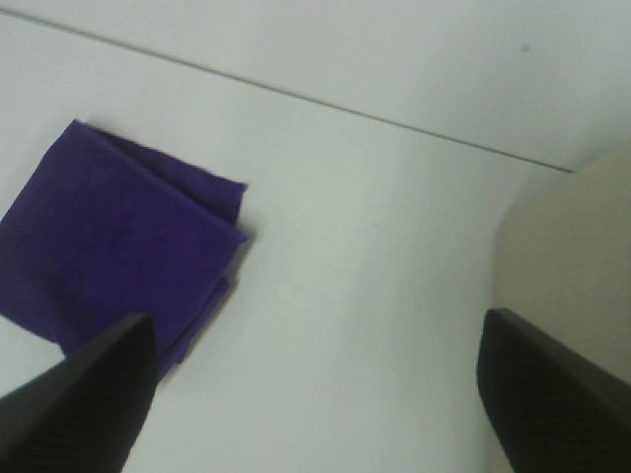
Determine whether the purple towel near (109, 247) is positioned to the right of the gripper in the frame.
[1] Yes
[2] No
2
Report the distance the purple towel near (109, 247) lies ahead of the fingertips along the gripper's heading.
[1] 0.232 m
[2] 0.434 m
1
